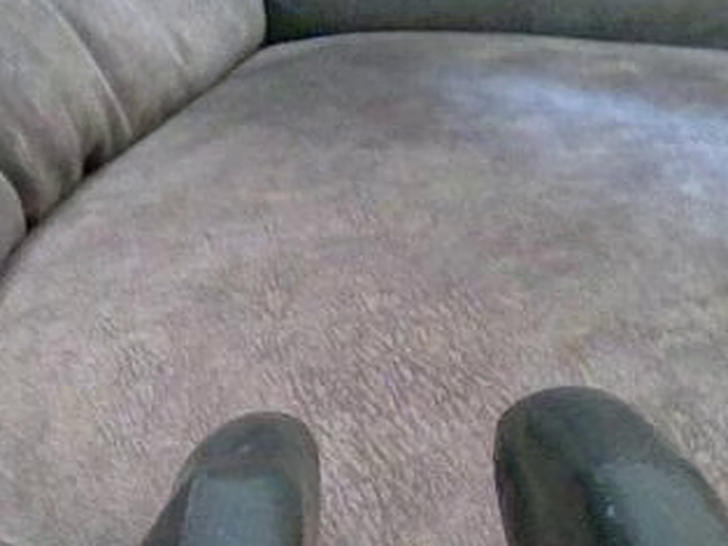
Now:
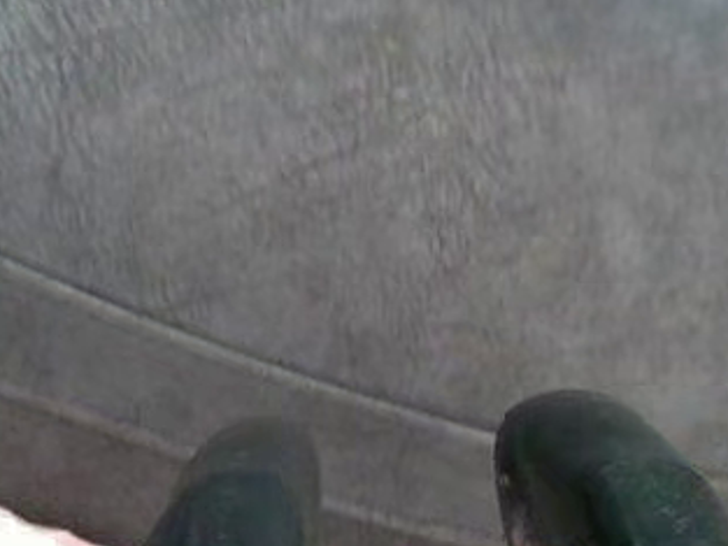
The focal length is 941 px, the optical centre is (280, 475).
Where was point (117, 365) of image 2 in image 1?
out of view
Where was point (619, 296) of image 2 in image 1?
out of view
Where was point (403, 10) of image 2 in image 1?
[678, 383]
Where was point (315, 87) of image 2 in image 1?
hidden
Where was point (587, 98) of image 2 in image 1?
out of view
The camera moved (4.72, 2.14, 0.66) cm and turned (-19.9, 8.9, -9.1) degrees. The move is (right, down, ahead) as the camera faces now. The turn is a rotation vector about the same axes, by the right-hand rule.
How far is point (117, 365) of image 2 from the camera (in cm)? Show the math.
Same point in image 1: out of view, so can't triangulate
Estimated depth ≈ 25.2 cm
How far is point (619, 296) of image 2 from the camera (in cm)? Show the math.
Same point in image 1: out of view, so can't triangulate
Estimated depth ≈ 24.5 cm
